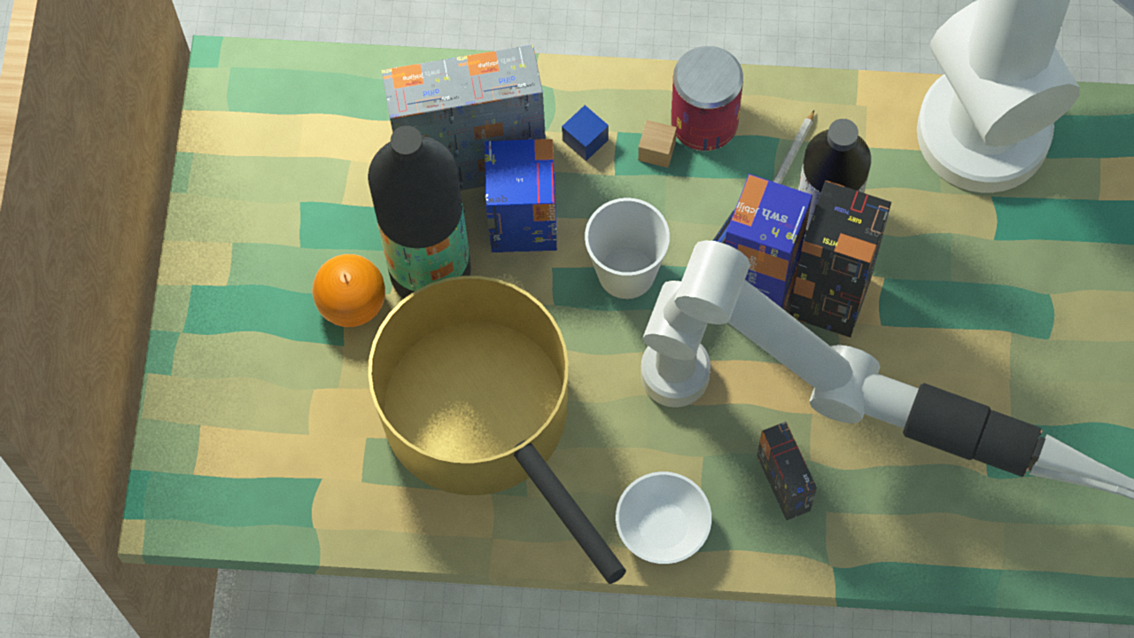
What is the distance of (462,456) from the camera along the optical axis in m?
2.40

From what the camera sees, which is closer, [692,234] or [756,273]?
[756,273]

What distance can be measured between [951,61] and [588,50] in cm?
98.1

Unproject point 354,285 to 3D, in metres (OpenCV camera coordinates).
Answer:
(-0.220, -0.034, 2.403)

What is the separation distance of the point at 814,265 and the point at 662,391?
21.1 cm

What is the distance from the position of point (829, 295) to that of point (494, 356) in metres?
0.36

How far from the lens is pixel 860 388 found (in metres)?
2.29

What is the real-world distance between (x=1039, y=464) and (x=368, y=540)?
67.7cm

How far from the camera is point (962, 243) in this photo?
8.147ft

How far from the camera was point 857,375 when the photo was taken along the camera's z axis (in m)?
2.29

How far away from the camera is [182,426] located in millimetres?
2422

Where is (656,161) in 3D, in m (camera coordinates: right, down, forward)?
(0.097, -0.171, 2.517)

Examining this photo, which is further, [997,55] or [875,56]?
[875,56]

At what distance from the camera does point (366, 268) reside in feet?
7.92

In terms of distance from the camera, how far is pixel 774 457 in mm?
2312

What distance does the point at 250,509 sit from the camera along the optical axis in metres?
2.39

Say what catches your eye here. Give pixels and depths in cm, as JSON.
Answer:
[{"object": "can", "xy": [706, 97], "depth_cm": 243.0}, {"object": "box", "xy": [521, 195], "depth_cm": 237.9}]

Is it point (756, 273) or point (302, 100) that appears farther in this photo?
point (302, 100)
